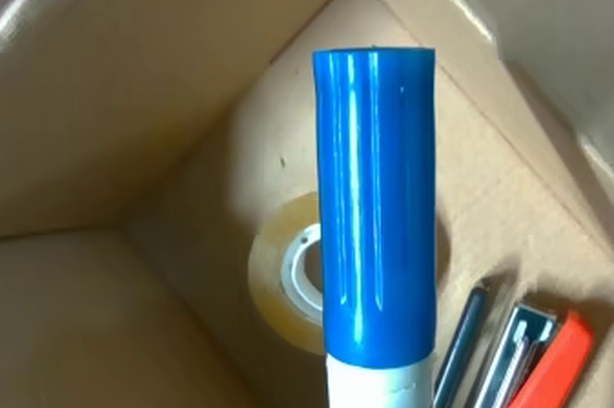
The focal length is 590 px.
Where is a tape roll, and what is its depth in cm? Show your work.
Position in the image: (285, 246)
Endpoints: (282, 205), (286, 340)
Size in pixels = √((286 − 282)² + (340 − 205)²) = 135 px
Real size ≈ 4.6 cm
Depth = focal length × real size ÷ size in pixels = 590 × 4.6 ÷ 135 = 20.1 cm
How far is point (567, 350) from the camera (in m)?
0.182
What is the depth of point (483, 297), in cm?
19.6
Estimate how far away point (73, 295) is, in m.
0.189
